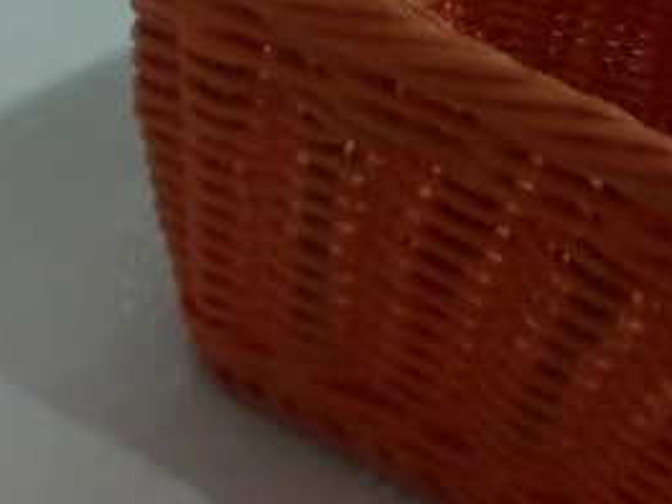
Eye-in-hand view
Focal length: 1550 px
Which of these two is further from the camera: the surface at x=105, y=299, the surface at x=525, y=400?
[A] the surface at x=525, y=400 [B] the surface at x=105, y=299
B
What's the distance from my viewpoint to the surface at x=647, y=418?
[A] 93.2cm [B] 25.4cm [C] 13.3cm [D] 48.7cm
B
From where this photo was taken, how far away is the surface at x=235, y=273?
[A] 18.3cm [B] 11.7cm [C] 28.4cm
C
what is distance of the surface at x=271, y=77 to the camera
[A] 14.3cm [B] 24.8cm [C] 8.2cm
B
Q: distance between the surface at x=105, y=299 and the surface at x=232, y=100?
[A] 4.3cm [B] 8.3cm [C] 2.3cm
B
